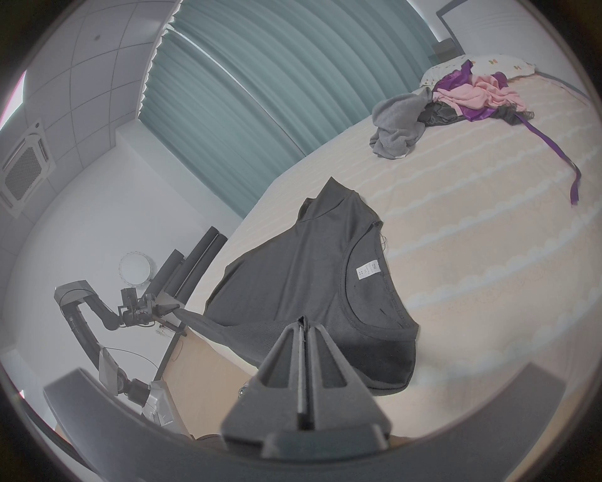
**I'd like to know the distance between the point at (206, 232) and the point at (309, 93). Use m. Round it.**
2.26 metres

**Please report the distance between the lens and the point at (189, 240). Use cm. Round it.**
213 centimetres

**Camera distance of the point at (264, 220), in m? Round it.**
0.76 metres

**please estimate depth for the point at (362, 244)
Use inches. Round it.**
10 inches

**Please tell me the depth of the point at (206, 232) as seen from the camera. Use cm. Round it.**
229 centimetres

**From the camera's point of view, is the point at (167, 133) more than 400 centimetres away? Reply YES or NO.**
NO

